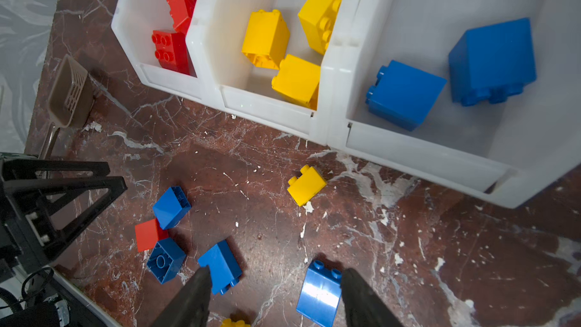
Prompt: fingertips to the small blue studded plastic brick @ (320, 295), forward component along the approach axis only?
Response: Approx. 52 millimetres.

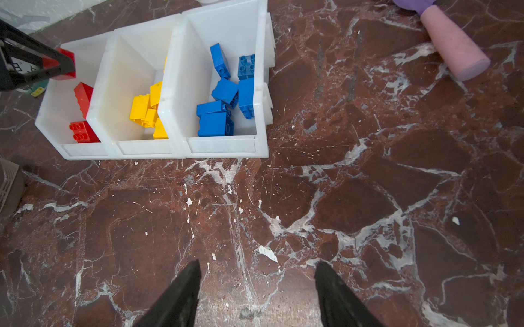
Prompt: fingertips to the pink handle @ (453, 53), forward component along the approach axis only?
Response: Approx. 169 millimetres.

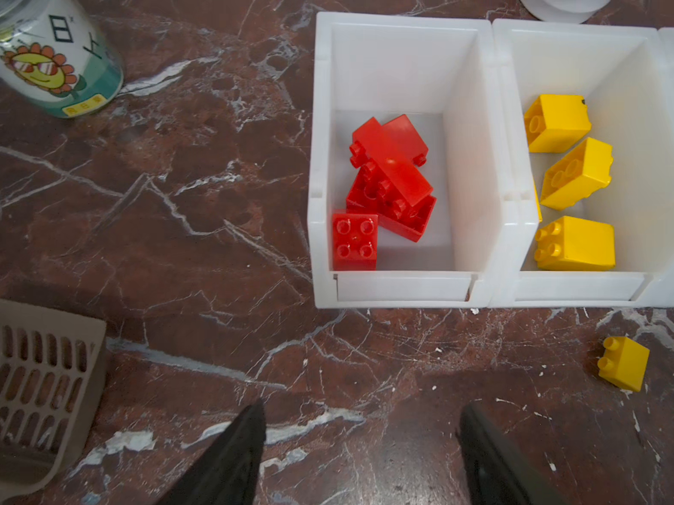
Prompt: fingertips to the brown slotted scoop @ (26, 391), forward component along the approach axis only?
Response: Approx. 84 millimetres.

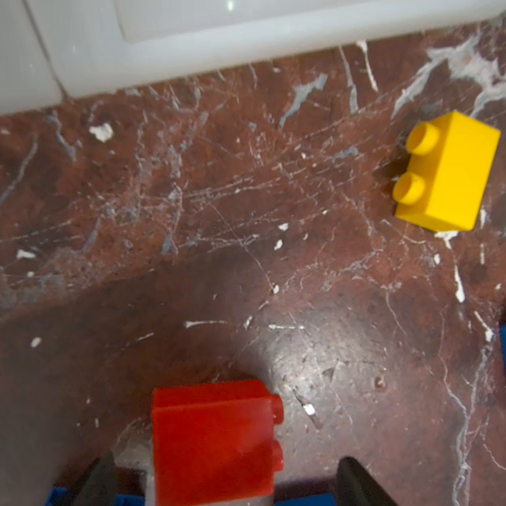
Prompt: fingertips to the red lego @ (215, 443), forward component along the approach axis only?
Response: Approx. 12 millimetres.

